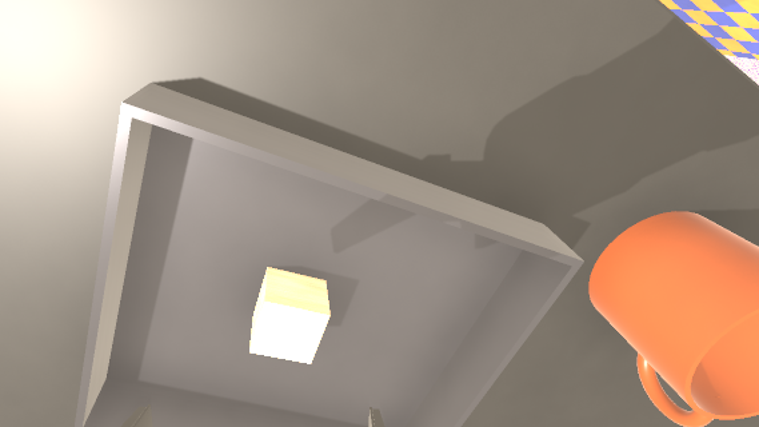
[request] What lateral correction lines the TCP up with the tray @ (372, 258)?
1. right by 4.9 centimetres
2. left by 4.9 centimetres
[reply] 1.
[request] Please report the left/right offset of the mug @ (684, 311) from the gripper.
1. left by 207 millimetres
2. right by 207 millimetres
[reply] 2.
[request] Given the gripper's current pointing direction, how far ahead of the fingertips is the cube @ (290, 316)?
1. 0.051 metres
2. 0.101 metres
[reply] 2.
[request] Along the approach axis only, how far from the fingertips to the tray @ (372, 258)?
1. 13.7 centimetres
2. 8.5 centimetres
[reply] 1.
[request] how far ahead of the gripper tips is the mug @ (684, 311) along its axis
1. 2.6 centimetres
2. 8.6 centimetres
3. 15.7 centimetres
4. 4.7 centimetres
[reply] 2.
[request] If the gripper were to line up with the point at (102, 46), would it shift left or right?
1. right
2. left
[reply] 2.
